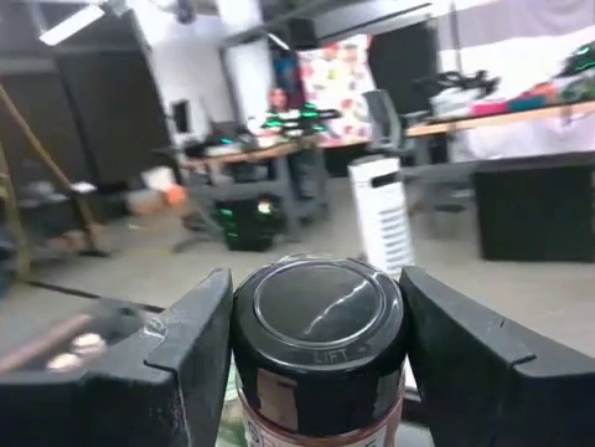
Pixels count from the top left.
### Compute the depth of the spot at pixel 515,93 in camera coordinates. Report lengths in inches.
~100.3 inches

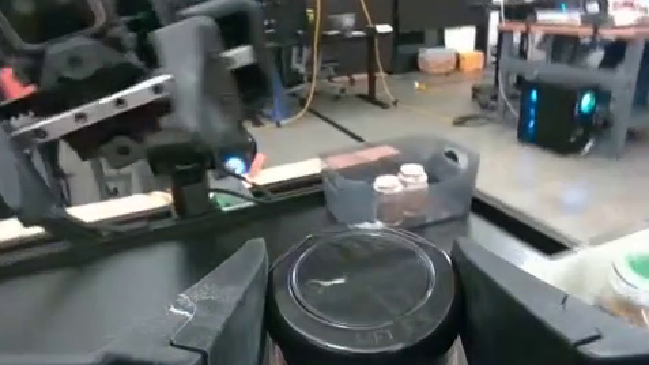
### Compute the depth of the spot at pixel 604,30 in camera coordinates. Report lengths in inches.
~108.4 inches

